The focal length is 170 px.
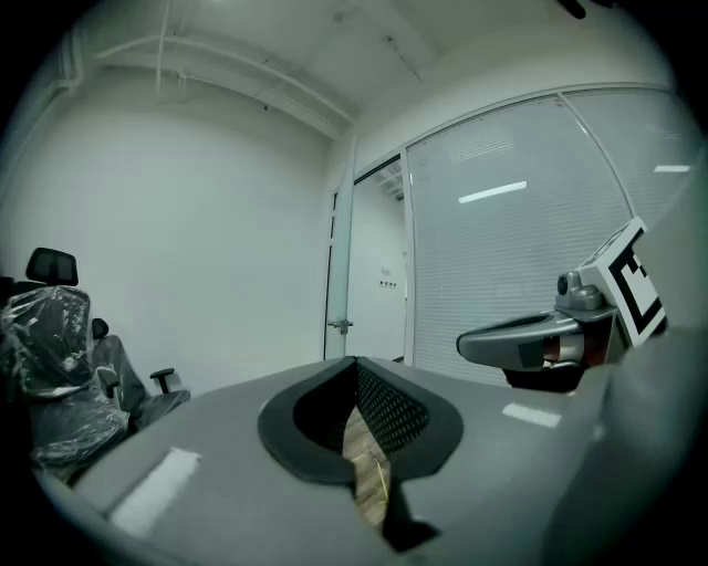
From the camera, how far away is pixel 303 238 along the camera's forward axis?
62.03 inches

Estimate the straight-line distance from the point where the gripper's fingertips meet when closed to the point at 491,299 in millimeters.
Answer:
809

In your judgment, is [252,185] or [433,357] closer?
[433,357]

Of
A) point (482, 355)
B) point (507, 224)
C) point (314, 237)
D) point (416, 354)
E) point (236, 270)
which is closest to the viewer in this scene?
point (482, 355)

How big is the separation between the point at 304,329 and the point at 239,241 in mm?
968

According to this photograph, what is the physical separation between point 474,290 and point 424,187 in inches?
27.03

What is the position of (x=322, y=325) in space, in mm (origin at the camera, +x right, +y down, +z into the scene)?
(-315, 428, 1565)

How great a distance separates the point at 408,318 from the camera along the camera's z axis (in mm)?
903

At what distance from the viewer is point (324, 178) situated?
1819mm

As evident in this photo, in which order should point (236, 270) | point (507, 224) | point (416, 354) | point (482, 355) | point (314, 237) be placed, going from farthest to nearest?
point (314, 237)
point (236, 270)
point (416, 354)
point (507, 224)
point (482, 355)

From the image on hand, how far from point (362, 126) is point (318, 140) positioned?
26.06 inches

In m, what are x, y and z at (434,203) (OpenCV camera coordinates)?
(0.463, -0.455, 0.874)

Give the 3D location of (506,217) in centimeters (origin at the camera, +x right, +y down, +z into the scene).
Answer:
(71.0, -30.3, 59.8)

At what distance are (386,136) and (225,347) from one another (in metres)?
2.219

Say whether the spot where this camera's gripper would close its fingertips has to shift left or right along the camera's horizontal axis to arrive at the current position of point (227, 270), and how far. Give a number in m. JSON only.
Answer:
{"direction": "left", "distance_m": 1.011}

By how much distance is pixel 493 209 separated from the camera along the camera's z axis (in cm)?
64.0

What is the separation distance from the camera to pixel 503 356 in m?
0.099

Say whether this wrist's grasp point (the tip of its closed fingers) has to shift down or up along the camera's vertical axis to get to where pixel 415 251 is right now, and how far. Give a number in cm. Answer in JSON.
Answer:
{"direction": "up", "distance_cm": 22.9}

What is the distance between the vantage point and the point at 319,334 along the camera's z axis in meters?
1.598

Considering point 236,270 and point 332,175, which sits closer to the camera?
point 236,270

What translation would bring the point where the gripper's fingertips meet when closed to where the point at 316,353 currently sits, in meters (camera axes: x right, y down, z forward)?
(-0.384, 0.657, 1.438)

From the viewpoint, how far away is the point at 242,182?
1.209 meters

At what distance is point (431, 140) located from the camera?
886 millimetres

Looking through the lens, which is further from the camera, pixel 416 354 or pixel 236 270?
pixel 236 270

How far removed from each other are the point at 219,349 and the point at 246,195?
1.320 m

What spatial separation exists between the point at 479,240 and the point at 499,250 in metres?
0.107

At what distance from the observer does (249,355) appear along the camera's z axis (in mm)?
1177
